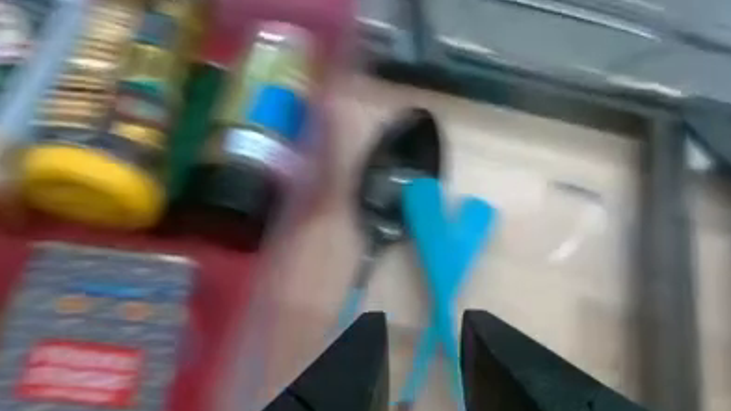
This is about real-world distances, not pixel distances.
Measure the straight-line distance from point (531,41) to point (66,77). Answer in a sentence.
The vector from point (531,41) to point (66,77) has a length of 9.5 inches.
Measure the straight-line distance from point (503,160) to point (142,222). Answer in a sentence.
The vector from point (503,160) to point (142,222) has a length of 7.4 inches.
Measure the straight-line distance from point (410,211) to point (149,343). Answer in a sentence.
The vector from point (410,211) to point (149,343) has a length of 5.1 inches.
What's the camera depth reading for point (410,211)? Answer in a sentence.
Along the camera's viewing axis, point (410,211) is 11.2 inches out.
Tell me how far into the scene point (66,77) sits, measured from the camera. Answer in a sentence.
The camera is separated from point (66,77) by 9.3 inches.
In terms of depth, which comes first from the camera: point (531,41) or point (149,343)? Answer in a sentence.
Point (531,41) and point (149,343) differ in depth, and the closer of them is point (149,343).
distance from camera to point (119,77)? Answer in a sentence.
Point (119,77) sits 9.3 inches from the camera.
